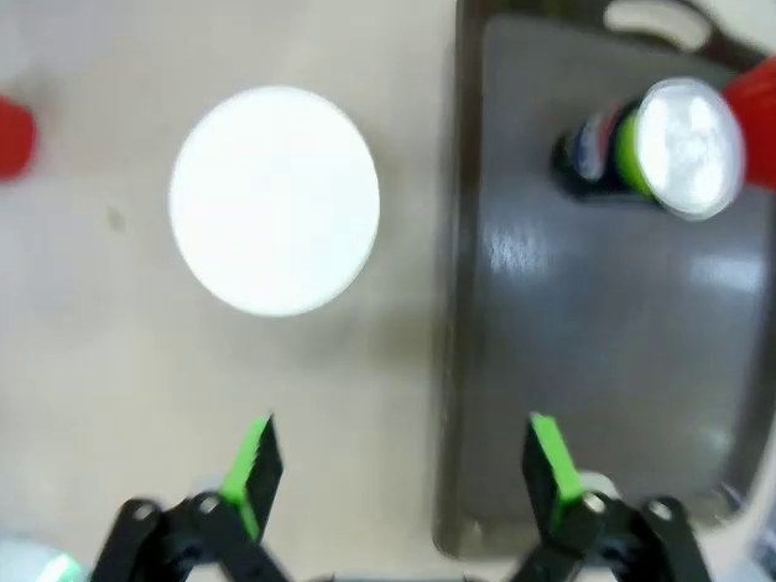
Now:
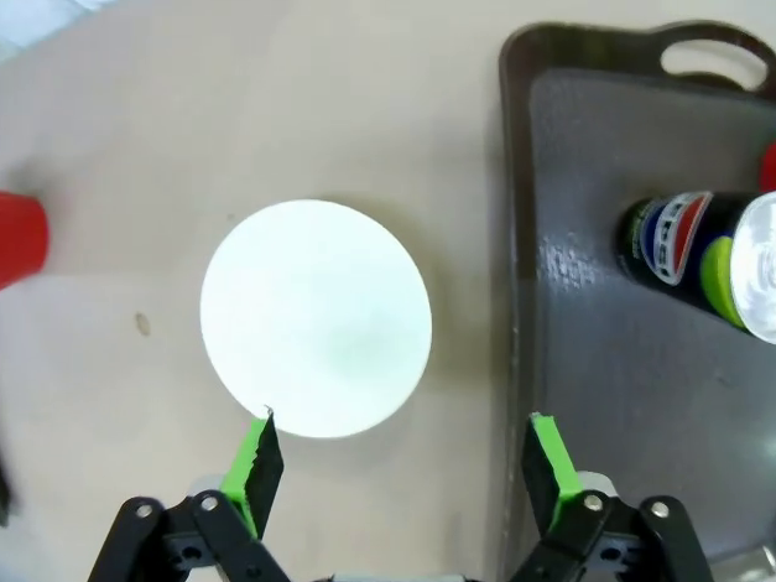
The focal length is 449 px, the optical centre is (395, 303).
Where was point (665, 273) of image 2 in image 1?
[586, 169]
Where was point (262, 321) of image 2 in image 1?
[229, 199]
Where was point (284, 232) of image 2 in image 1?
[257, 120]
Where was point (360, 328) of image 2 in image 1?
[316, 207]
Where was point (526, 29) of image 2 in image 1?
out of view
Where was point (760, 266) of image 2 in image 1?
[665, 145]
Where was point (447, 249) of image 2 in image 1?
[399, 157]
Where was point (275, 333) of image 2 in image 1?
[239, 210]
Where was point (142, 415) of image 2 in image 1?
[105, 312]
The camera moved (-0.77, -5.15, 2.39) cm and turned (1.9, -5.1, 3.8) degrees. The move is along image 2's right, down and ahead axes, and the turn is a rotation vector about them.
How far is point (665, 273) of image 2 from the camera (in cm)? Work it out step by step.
In image 1: (586, 169)
Lens distortion: too large to triangulate
Depth by eye ≈ 16.7 cm
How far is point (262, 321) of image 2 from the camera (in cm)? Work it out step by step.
In image 1: (229, 199)
Lens distortion: too large to triangulate
Depth by eye ≈ 21.0 cm
